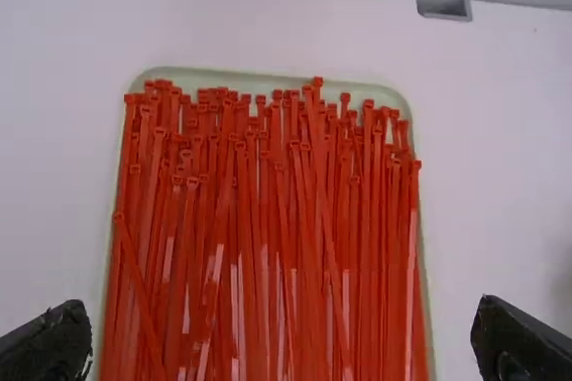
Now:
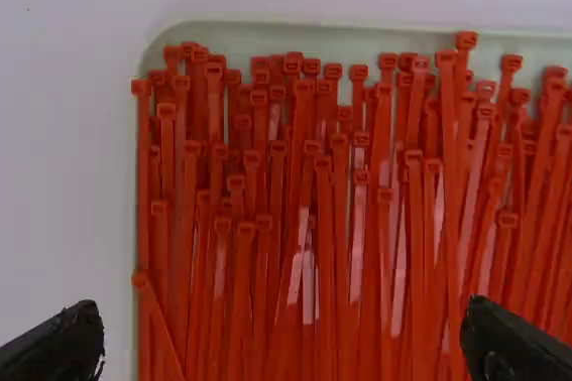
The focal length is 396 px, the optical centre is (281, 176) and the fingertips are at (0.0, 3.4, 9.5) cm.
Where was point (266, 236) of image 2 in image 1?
[205, 185]
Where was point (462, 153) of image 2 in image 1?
[322, 142]
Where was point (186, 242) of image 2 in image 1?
[151, 191]
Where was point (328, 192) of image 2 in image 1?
[244, 162]
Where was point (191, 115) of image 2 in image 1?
[159, 117]
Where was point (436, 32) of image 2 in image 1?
[302, 78]
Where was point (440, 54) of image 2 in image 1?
[304, 87]
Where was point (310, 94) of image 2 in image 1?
[232, 107]
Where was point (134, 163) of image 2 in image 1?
[120, 144]
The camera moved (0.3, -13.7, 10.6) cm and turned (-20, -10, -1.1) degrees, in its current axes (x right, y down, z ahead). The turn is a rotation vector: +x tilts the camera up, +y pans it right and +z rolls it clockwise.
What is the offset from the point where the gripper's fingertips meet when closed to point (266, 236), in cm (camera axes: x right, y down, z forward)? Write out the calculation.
Same point in image 1: (205, 185)
Lens distortion: small
Corrected for the turn = (205, 185) rotated by (20, 10, 1.1) degrees = (275, 42)
Shift in y = 42 − 236 = -194 px
Pixels from centre = 42 − 176 = -134 px
Depth = (focal length × move down − pixels from centre × move ahead) / shift = (396 × (-13.7) − (-134) × 10.6) / (-194) = (-5425.2 − (-1420.4)) / (-194) = -4004.8 / (-194) = 20.6 cm
Right of the camera = (x − centre x) × depth / focal length = (266 − 281) × 20.6 / 396 = -0.8 cm
Down from the camera = (y − centre y) × depth / focal length = (236 − 176) × 20.6 / 396 = 3.1 cm
Offset = (right, down, depth) − fingertips = (-0.8, 3.1, 20.6) − (0.0, 3.4, 9.5) = (-0.8, -0.3, 11.1) cm
Is that point where the fingertips would close? no
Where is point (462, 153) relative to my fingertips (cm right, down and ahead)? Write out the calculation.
Same point in image 1: (322, 142)
Lens distortion: small
Corrected for the turn = (322, 142) rotated by (20, 10, 1.1) degrees = (405, -11)
Shift in y = -11 − 153 = -164 px
Pixels from centre = -11 − 176 = -187 px
Depth = (focal length × move down − pixels from centre × move ahead) / shift = (396 × (-13.7) − (-187) × 10.6) / (-164) = (-5425.2 − (-1982.2)) / (-164) = -3443 / (-164) = 21.0 cm
Right of the camera = (x − centre x) × depth / focal length = (462 − 281) × 21.0 / 396 = 9.6 cm
Down from the camera = (y − centre y) × depth / focal length = (153 − 176) × 21.0 / 396 = -1.2 cm
Offset = (right, down, depth) − fingertips = (9.6, -1.2, 21.0) − (0.0, 3.4, 9.5) = (9.6, -4.6, 11.5) cm
Is that point where the fingertips would close? no
